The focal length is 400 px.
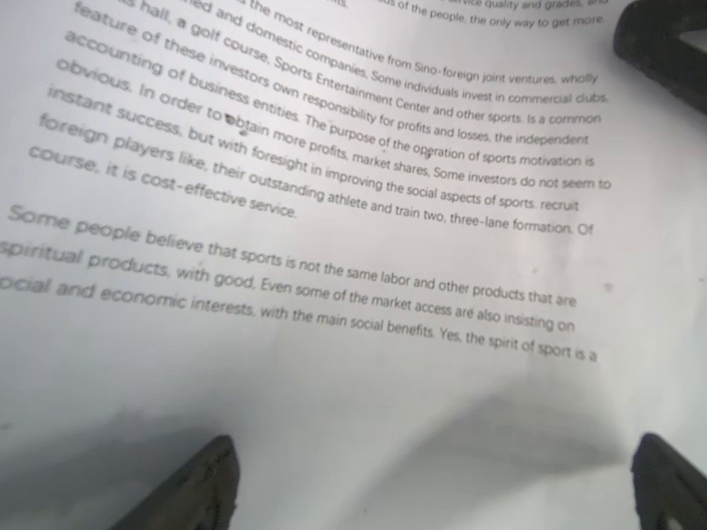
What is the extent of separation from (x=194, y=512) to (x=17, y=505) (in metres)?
0.034

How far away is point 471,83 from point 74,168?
10.6 cm

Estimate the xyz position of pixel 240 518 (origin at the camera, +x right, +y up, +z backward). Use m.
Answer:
(-0.025, -0.056, -0.109)

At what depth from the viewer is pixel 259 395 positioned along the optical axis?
0.364 feet

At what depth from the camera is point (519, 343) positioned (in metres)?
0.111

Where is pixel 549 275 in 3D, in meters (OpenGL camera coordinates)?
(0.057, -0.003, -0.109)

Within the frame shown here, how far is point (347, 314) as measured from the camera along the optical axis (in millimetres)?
116

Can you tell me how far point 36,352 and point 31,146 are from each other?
0.130ft

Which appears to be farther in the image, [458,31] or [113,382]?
[458,31]

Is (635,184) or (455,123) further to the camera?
(455,123)

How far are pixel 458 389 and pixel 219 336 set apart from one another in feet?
0.211

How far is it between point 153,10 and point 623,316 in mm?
142

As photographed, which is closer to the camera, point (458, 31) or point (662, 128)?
point (662, 128)

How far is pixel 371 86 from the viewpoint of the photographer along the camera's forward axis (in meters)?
0.120

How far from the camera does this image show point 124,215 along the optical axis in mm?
102

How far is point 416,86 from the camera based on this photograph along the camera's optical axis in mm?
123

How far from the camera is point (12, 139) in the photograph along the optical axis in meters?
0.096

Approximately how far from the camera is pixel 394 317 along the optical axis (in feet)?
0.385

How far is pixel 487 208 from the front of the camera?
0.382 ft

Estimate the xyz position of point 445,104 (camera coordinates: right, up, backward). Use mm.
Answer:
(30, 48, -123)

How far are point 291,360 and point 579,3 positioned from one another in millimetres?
138
